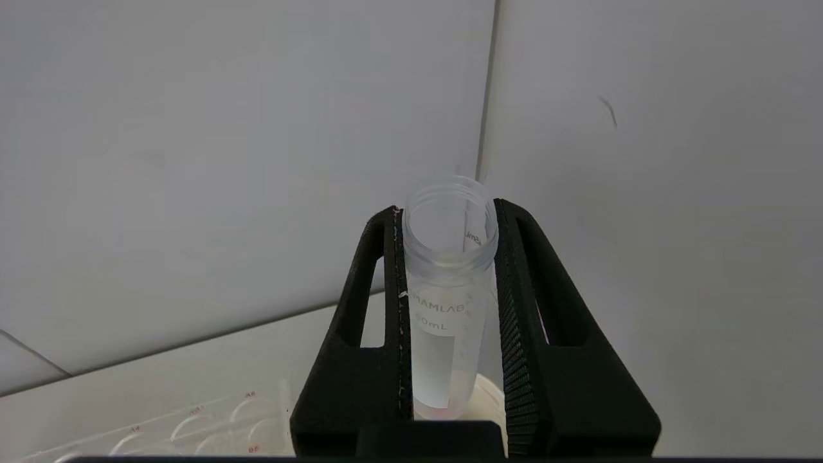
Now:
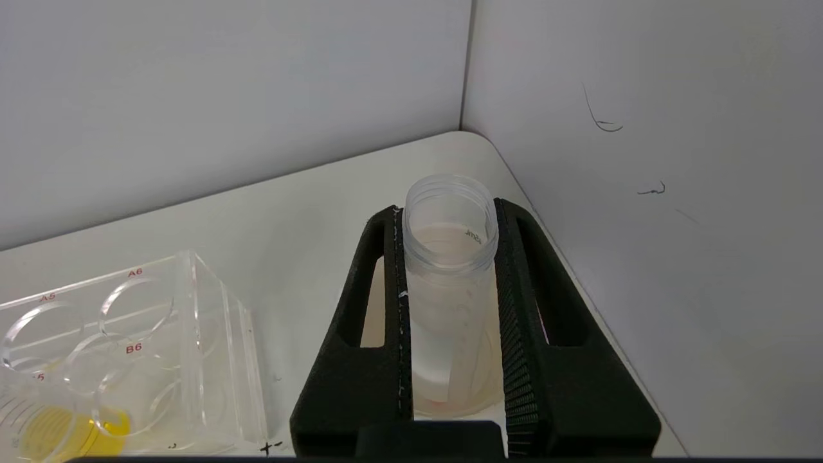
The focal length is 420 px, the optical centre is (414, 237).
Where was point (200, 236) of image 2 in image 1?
[274, 355]
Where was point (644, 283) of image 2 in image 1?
hidden
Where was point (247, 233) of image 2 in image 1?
[308, 354]
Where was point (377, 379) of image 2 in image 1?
on the gripper
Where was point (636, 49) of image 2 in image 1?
[573, 266]
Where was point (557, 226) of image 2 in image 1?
hidden
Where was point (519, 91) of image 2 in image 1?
hidden
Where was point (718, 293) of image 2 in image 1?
hidden
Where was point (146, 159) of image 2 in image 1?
[240, 298]
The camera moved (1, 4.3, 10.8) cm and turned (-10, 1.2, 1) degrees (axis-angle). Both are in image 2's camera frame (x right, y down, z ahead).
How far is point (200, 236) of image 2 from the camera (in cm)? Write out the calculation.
Same point in image 1: (274, 355)
Lens distortion: small
Corrected for the turn = (274, 355) rotated by (10, -1.2, -1) degrees = (270, 282)
Disparity in x = 270 - 200 = 70 px
Pixels from centre = 270 - 414 = -144 px
Depth = (focal length * move right - pixels from centre * move ahead) / disparity = (420 * 1 - (-144) * 10.8) / 70 = (420 - (-1555.2)) / 70 = 1975.2 / 70 = 28.2 cm
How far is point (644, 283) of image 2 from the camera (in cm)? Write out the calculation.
Same point in image 1: hidden, so can't triangulate
Depth: about 20.0 cm
